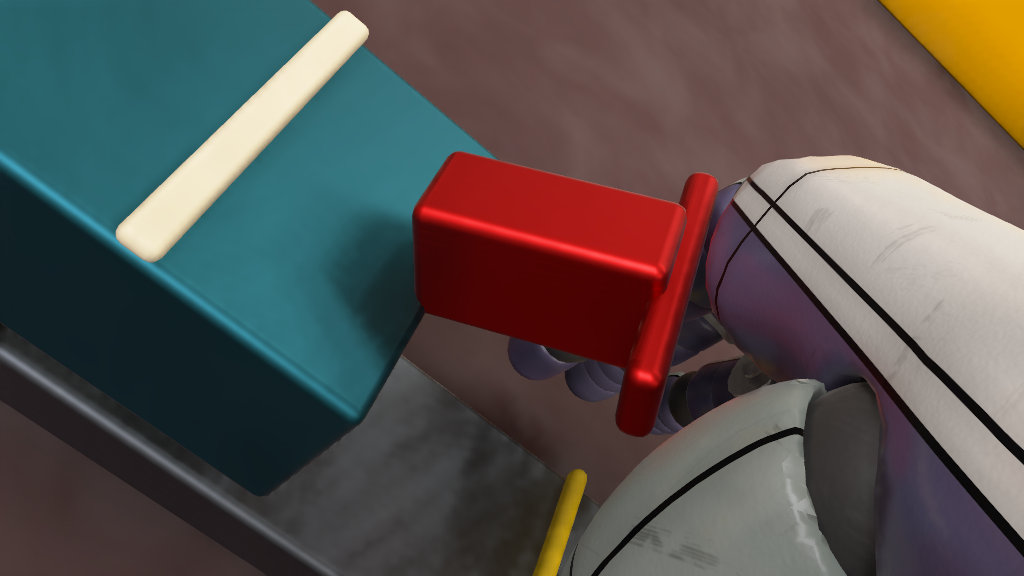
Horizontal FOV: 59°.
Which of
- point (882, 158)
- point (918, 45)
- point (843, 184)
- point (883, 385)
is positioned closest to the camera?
point (883, 385)

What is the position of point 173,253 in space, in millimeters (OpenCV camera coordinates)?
(-41, -4, 110)

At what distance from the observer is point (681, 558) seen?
0.082 metres

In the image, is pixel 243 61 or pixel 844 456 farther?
pixel 243 61

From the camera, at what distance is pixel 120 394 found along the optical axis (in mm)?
129

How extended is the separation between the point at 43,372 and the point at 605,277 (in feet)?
0.315

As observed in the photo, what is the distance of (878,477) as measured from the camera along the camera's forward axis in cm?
7.3

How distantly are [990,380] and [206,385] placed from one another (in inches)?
3.67

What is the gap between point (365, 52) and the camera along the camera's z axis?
0.482 ft

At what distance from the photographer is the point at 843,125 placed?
0.425 meters

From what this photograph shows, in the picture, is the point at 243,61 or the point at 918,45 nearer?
the point at 243,61

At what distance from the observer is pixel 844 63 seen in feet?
1.519

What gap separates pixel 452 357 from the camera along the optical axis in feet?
0.722

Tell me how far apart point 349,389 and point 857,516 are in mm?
64

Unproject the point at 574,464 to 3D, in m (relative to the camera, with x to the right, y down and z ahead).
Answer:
(0.016, 0.045, 0.227)

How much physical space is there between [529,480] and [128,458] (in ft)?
0.270

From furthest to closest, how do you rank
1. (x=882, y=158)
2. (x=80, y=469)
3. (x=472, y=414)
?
(x=882, y=158) > (x=472, y=414) > (x=80, y=469)

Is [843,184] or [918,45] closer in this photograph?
[843,184]

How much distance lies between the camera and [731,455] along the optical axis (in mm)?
83

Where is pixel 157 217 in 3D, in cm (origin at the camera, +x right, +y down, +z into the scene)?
(-4.2, -0.8, 10.7)

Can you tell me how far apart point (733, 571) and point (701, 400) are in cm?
11.3

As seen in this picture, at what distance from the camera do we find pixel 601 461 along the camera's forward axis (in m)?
0.233

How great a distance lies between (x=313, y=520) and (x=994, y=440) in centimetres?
12.5
